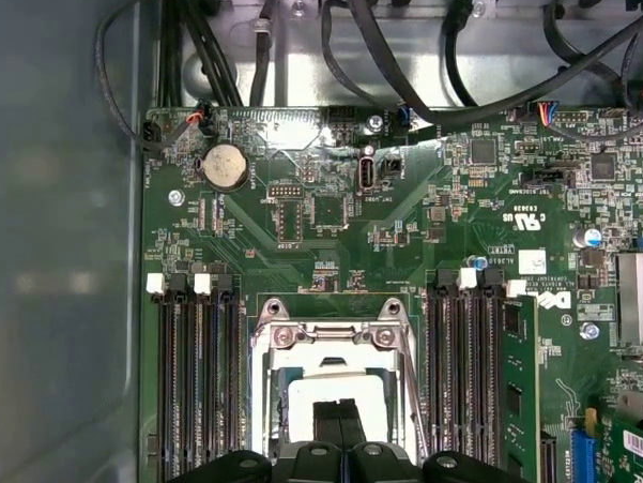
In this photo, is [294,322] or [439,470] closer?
[439,470]

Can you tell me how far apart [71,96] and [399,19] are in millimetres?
162

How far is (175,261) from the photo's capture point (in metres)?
0.198

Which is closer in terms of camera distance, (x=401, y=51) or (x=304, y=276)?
(x=304, y=276)

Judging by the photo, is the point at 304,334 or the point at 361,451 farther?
the point at 304,334

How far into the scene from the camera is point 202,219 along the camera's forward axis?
7.87 inches

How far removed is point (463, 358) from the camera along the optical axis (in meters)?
0.195

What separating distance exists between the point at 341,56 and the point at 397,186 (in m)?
0.076

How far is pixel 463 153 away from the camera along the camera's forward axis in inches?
8.06

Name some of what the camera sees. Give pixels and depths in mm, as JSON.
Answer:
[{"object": "cpu", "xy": [337, 387], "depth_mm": 187}]

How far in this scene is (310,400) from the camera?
0.183 m

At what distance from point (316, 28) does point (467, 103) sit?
0.086 meters

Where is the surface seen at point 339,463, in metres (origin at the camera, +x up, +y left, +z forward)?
(-0.054, -0.004, 0.102)

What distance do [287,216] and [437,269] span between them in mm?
74

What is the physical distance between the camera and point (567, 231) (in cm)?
20.3

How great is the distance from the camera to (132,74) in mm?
194

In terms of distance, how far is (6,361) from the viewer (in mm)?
113

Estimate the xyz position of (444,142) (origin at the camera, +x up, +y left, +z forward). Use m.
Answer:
(0.047, -0.059, 0.205)
